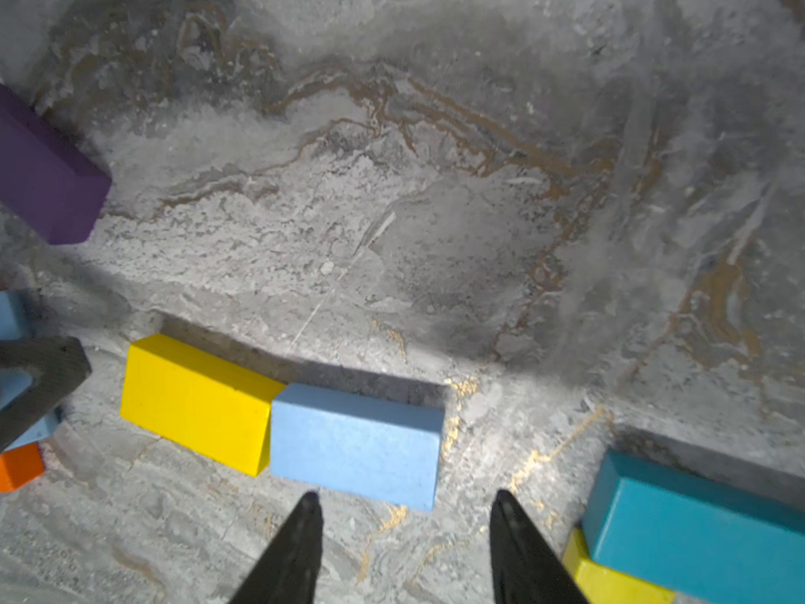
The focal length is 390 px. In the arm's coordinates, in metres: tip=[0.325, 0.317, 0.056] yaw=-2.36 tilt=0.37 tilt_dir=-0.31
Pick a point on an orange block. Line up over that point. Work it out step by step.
Orange block: pixel (14, 468)
Spot straight below the gripper: (431, 449)
Error right in the picture ≈ -0.184 m
Error up in the picture ≈ -0.032 m
Picture right, in the arm's axes = (cos(yaw), sin(yaw)) = (cos(-2.36), sin(-2.36)) = (-0.710, -0.704)
Picture up, in the arm's axes = (-sin(yaw), cos(yaw)) = (0.704, -0.710)
Move = error right · picture right + error up · picture up = -0.184 · (-0.710, -0.704) + (-0.032) · (0.704, -0.710) = (0.108, 0.152) m
Target = tip + move = (0.325, 0.317) + (0.108, 0.152) = (0.433, 0.469) m
Length of the move = √(0.108² + 0.152²) = 0.186 m
Lined up before the move (within 0.02 m)? 0.186 ≥ 0.02, so no
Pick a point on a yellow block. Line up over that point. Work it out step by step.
Yellow block: pixel (192, 398)
Spot straight below the gripper: (431, 449)
Error right in the picture ≈ -0.086 m
Error up in the picture ≈ 0.010 m
Picture right, in the arm's axes = (cos(yaw), sin(yaw)) = (cos(-2.36), sin(-2.36)) = (-0.710, -0.704)
Picture up, in the arm's axes = (-sin(yaw), cos(yaw)) = (0.704, -0.710)
Move = error right · picture right + error up · picture up = -0.086 · (-0.710, -0.704) + 0.010 · (0.704, -0.710) = (0.068, 0.053) m
Target = tip + move = (0.325, 0.317) + (0.068, 0.053) = (0.393, 0.370) m
Length of the move = √(0.068² + 0.053²) = 0.086 m
Lined up before the move (within 0.02 m)? 0.086 ≥ 0.02, so no
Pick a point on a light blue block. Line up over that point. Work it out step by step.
Light blue block: pixel (703, 538)
Spot straight below the gripper: (431, 449)
Error right in the picture ≈ 0.081 m
Error up in the picture ≈ -0.017 m
Picture right, in the arm's axes = (cos(yaw), sin(yaw)) = (cos(-2.36), sin(-2.36)) = (-0.710, -0.704)
Picture up, in the arm's axes = (-sin(yaw), cos(yaw)) = (0.704, -0.710)
Move = error right · picture right + error up · picture up = 0.081 · (-0.710, -0.704) + (-0.017) · (0.704, -0.710) = (-0.069, -0.045) m
Target = tip + move = (0.325, 0.317) + (-0.069, -0.045) = (0.256, 0.272) m
Length of the move = √((-0.069)² + (-0.045)²) = 0.082 m
Lined up before the move (within 0.02 m)? 0.082 ≥ 0.02, so no
